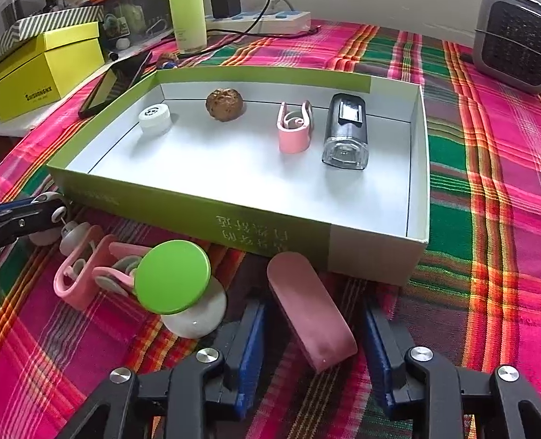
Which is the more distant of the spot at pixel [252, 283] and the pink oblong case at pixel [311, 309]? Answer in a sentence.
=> Between the spot at pixel [252, 283] and the pink oblong case at pixel [311, 309], the one lying at greater depth is the spot at pixel [252, 283].
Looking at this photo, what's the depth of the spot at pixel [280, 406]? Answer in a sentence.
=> Seen from the camera, the spot at pixel [280, 406] lies at a depth of 100 millimeters.
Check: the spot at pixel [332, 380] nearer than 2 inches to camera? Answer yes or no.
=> No.
